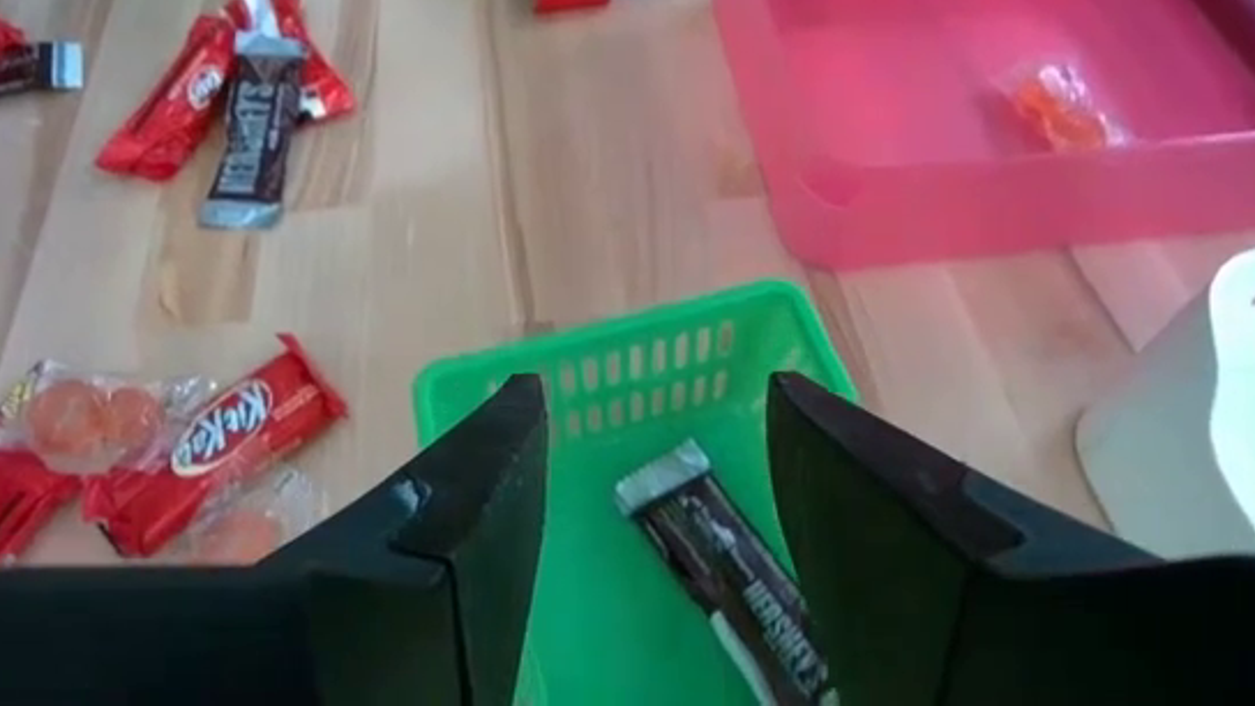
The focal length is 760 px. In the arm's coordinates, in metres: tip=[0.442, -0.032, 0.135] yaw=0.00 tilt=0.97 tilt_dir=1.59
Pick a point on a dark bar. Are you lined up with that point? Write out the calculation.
Dark bar: at (720, 564)
Going straight down, the gripper lands at: (650, 616)
Gap right in the image ~ 0.021 m
Gap up in the image ~ 0.013 m
Image right, in the arm's axes = (cos(yaw), sin(yaw)) = (cos(0.00), sin(0.00)) = (1.000, 0.000)
Image up, in the arm's axes = (-sin(yaw), cos(yaw)) = (0.000, 1.000)
Move = gap right * image right + gap up * image up = 0.021 * (1.000, 0.000) + 0.013 * (0.000, 1.000) = (0.021, 0.013) m
Target = tip + move = (0.442, -0.032) + (0.021, 0.013) = (0.463, -0.019) m
Length of the move = sqrt(0.021**2 + 0.013**2) = 0.025 m
Lined up (within 0.02 m)? 0.025 >= 0.02, so no
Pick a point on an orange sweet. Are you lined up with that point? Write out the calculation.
Orange sweet: at (1050, 100)
Going straight down, the gripper lands at: (650, 616)
Gap right in the image ~ 0.177 m
Gap up in the image ~ 0.201 m
Image right, in the arm's axes = (cos(yaw), sin(yaw)) = (cos(0.00), sin(0.00)) = (1.000, 0.000)
Image up, in the arm's axes = (-sin(yaw), cos(yaw)) = (0.000, 1.000)
Move = gap right * image right + gap up * image up = 0.177 * (1.000, 0.000) + 0.201 * (0.000, 1.000) = (0.177, 0.201) m
Target = tip + move = (0.442, -0.032) + (0.177, 0.201) = (0.619, 0.169) m
Length of the move = sqrt(0.177**2 + 0.201**2) = 0.268 m
Lined up (within 0.02 m)? 0.268 >= 0.02, so no
